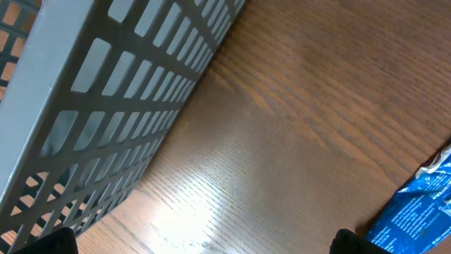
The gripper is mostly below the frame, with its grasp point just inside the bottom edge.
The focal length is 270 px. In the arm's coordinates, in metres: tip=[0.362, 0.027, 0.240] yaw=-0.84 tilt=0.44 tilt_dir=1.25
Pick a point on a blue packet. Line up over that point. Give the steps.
Blue packet: at (422, 215)
Going straight down, the gripper lands at: (246, 161)
Offset right in the picture: about 0.184 m
Offset up in the picture: about -0.045 m
Picture right, in the arm's axes = (cos(yaw), sin(yaw)) = (cos(-0.84), sin(-0.84)) = (0.667, -0.745)
Picture up, in the arm's axes = (-sin(yaw), cos(yaw)) = (0.745, 0.667)
Move = offset right * picture right + offset up * picture up = 0.184 * (0.667, -0.745) + (-0.045) * (0.745, 0.667) = (0.089, -0.167) m
New position = tip + move = (0.362, 0.027) + (0.089, -0.167) = (0.451, -0.140) m
Distance to move = sqrt(0.089^2 + (-0.167)^2) = 0.189 m
Lined up to begin with (within 0.02 m)? 0.189 >= 0.02, so no
